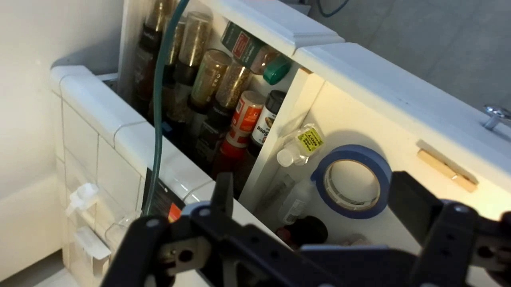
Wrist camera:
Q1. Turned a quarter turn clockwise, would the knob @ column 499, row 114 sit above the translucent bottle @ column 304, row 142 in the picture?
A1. No.

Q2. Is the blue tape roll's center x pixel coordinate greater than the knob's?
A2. No.

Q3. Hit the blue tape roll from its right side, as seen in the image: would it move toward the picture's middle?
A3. Yes.

